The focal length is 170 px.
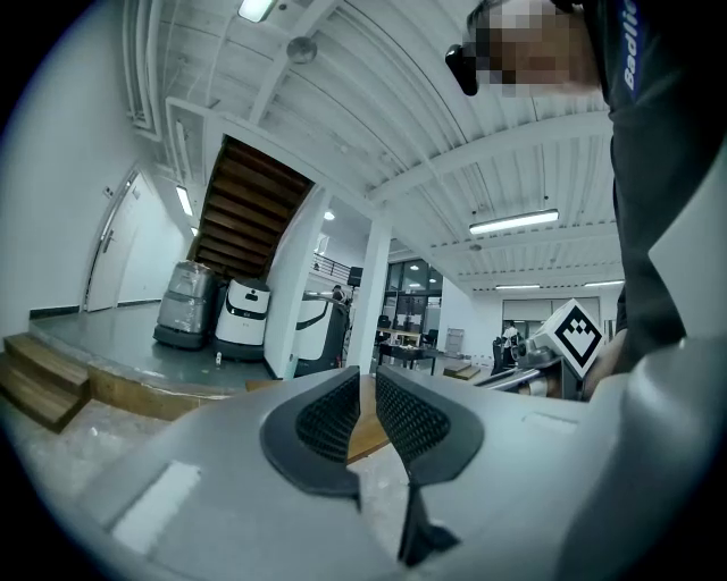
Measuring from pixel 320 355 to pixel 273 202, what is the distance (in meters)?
2.20

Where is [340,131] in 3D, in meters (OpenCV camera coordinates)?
(-0.269, -1.565, 1.375)

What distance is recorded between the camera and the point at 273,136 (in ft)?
4.13

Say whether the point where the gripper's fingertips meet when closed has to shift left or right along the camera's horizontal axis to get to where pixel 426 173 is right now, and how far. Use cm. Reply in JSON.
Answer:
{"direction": "right", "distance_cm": 62.7}

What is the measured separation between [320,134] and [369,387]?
2.32 m

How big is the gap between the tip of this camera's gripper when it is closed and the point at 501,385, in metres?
0.15

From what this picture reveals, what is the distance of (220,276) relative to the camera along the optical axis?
2.45m

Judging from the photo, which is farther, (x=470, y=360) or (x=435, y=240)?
(x=470, y=360)

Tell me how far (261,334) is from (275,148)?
2.26 meters

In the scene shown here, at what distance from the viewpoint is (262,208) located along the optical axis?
6.857 feet

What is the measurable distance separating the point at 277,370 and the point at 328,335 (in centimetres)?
76.8

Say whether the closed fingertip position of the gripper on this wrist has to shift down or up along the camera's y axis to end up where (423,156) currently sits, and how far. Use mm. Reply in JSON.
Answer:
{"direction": "up", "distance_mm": 1249}

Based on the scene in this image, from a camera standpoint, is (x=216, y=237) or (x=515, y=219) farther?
(x=216, y=237)

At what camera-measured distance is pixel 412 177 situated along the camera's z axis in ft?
5.57

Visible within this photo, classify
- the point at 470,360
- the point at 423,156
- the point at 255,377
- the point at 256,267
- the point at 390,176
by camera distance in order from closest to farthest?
the point at 423,156, the point at 255,377, the point at 390,176, the point at 256,267, the point at 470,360

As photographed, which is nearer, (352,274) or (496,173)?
(496,173)

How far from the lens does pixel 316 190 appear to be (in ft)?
7.59

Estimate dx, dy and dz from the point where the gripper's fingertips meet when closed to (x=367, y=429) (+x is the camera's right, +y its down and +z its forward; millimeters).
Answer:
(-5, 476, 407)

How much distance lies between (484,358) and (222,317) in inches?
265.32

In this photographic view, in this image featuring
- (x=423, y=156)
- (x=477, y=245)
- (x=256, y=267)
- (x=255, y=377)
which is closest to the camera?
(x=423, y=156)

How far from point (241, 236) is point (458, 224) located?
354.0cm

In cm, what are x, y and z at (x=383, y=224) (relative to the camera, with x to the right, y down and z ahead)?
(23.9, -88.1, 237.5)

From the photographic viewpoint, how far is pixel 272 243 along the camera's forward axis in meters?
2.54

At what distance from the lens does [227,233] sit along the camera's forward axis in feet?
7.26

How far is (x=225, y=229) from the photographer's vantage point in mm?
2178

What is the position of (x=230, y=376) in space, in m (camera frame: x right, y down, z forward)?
(-1.367, 0.914, 1.323)

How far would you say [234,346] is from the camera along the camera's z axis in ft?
5.61
